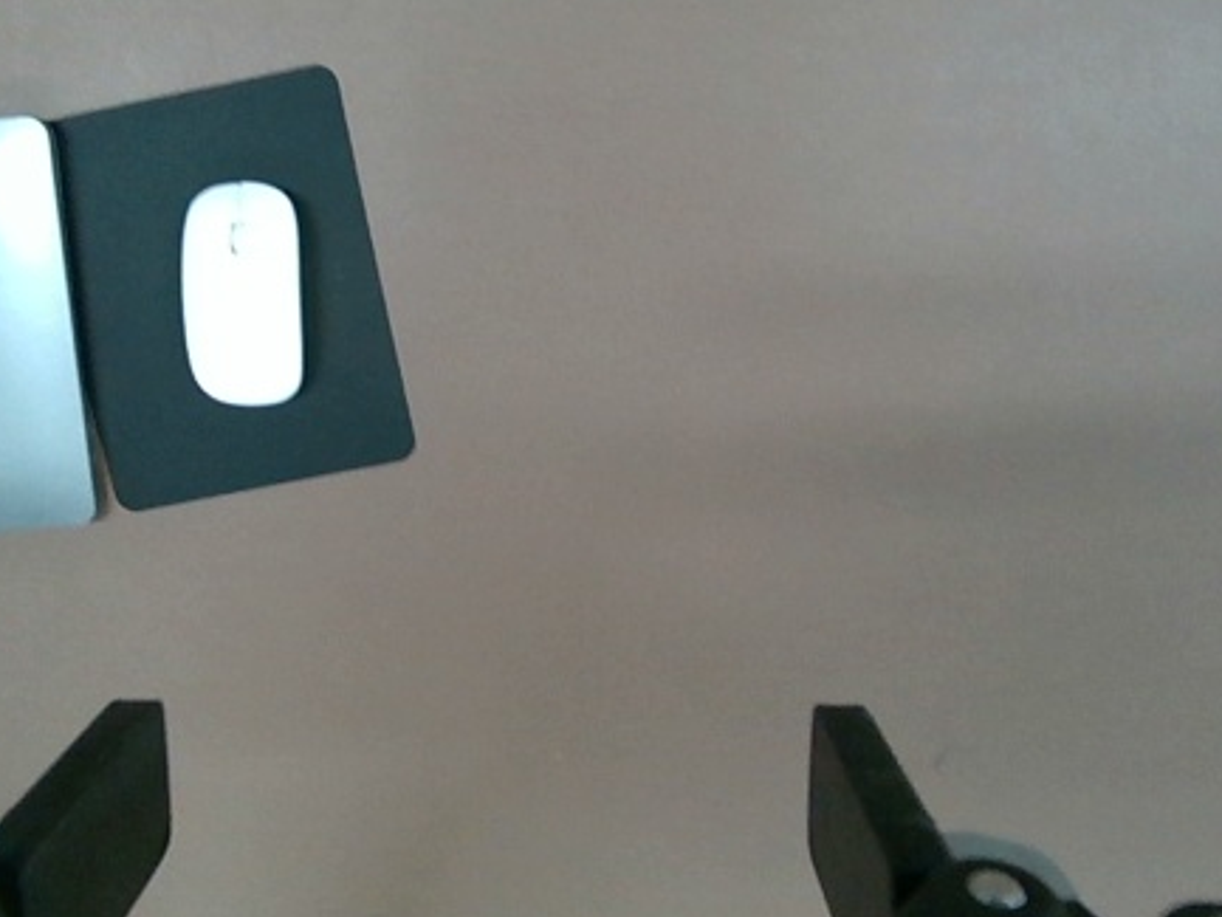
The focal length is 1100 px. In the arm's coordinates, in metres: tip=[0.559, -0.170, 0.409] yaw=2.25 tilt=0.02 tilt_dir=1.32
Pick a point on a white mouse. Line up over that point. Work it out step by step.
White mouse: pixel (244, 258)
Going straight down, the gripper lands at: (526, 383)
Gap right in the picture: about -0.138 m
Gap up in the picture: about 0.069 m
Picture right, in the arm's axes = (cos(yaw), sin(yaw)) = (cos(2.25), sin(2.25)) = (-0.628, 0.778)
Picture up, in the arm's axes = (-sin(yaw), cos(yaw)) = (-0.778, -0.628)
Move = gap right * picture right + gap up * picture up = -0.138 * (-0.628, 0.778) + 0.069 * (-0.778, -0.628) = (0.033, -0.151) m
New position = tip + move = (0.559, -0.170) + (0.033, -0.151) = (0.592, -0.321) m
Distance to move = sqrt(0.033^2 + (-0.151)^2) = 0.155 m
Lined up to begin with (within 0.02 m)? 0.155 >= 0.02, so no
